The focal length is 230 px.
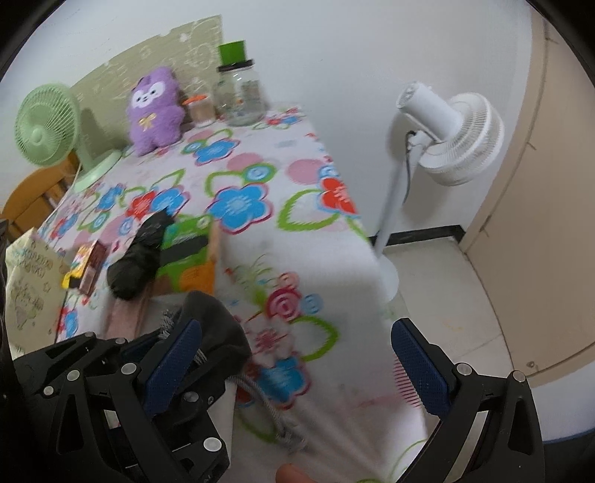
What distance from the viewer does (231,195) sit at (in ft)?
0.896

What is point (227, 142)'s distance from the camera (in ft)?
1.235

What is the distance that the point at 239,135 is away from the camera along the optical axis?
0.390 metres

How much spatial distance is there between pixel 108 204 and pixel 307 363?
0.422m

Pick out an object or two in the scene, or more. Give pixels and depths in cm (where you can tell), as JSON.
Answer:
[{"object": "beige door", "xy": [539, 223]}, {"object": "green desk fan", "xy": [46, 129]}, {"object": "white standing fan", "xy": [446, 138], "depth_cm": 42.2}]

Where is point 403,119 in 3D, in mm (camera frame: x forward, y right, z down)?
(573, 341, -427)

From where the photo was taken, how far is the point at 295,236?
0.740ft

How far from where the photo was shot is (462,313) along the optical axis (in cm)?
86.1

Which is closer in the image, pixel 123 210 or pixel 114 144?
pixel 123 210

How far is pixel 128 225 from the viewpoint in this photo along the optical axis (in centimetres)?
26.2

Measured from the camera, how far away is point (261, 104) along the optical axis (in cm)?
40.8

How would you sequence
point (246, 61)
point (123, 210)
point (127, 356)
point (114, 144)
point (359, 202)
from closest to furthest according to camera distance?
1. point (127, 356)
2. point (123, 210)
3. point (246, 61)
4. point (114, 144)
5. point (359, 202)

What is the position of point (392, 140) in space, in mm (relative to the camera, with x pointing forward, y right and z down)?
(636, 317, -374)

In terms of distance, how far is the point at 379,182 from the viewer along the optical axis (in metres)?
0.770

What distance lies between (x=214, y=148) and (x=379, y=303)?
1.207 ft

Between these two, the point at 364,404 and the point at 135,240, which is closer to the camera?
the point at 364,404

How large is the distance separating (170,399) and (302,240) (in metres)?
0.179

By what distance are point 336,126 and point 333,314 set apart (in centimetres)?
59.5
